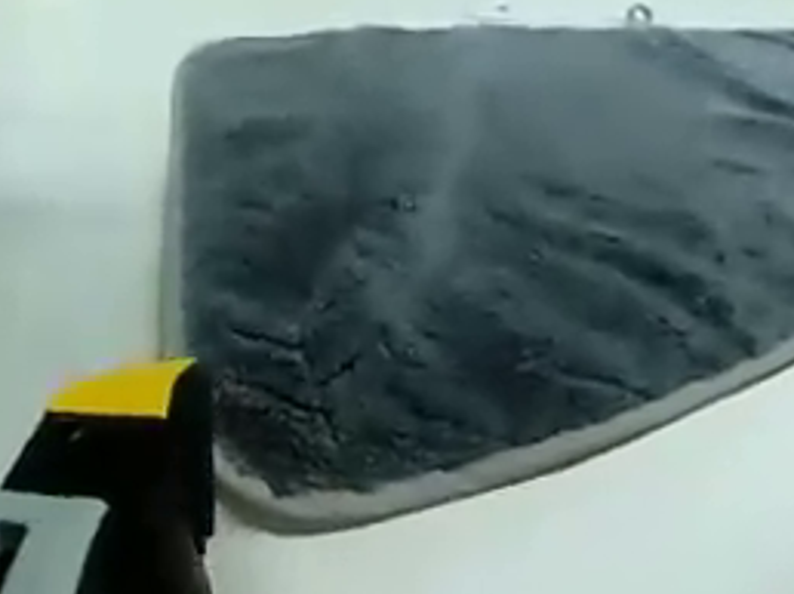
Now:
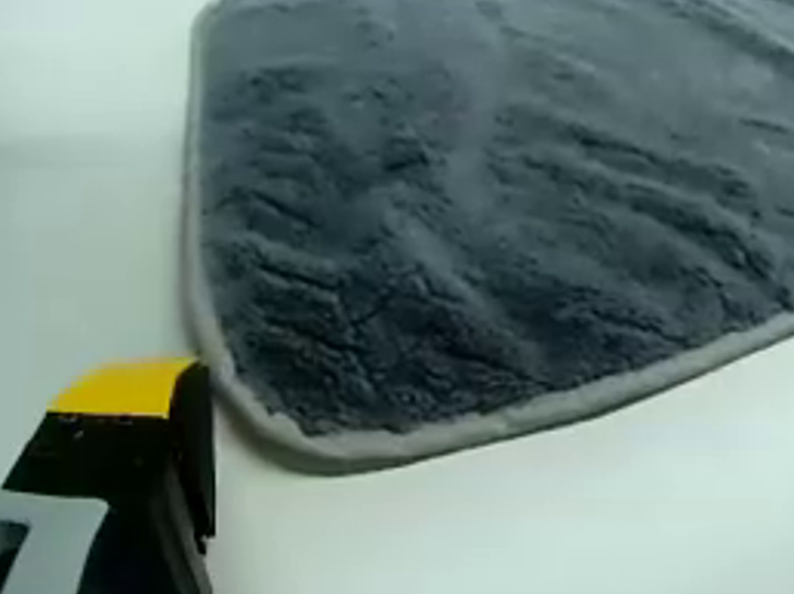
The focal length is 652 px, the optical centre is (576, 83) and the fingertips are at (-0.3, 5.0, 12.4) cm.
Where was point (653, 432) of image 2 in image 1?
[619, 480]
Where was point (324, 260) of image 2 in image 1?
[291, 319]
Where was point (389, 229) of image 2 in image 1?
[356, 286]
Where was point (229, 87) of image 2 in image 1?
[208, 139]
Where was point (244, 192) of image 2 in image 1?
[219, 252]
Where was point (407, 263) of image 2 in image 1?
[373, 320]
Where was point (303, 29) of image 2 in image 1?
[281, 79]
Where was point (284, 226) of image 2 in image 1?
[256, 285]
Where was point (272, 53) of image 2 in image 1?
[250, 104]
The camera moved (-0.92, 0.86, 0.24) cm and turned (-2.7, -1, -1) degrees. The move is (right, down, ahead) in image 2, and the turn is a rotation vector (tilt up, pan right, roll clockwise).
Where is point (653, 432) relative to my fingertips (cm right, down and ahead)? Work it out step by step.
In image 1: (619, 480)
Lens distortion: too large to triangulate
Depth by eye ~ 15.5 cm
Right of the camera ~ 2.1 cm
Down from the camera ~ 9.3 cm
Offset = (right, down, depth) - fingertips = (2.1, 9.3, 15.5) - (-0.3, 5.0, 12.4) = (2.4, 4.3, 3.1) cm
Between the fingers? no
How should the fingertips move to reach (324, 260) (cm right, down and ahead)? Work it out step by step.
In image 1: (291, 319)
Lens distortion: too large to triangulate
Depth by eye ~ 18.1 cm
Right of the camera ~ -7.6 cm
Down from the camera ~ 5.3 cm
Offset = (right, down, depth) - fingertips = (-7.6, 5.3, 18.1) - (-0.3, 5.0, 12.4) = (-7.3, 0.3, 5.7) cm
Between the fingers? no
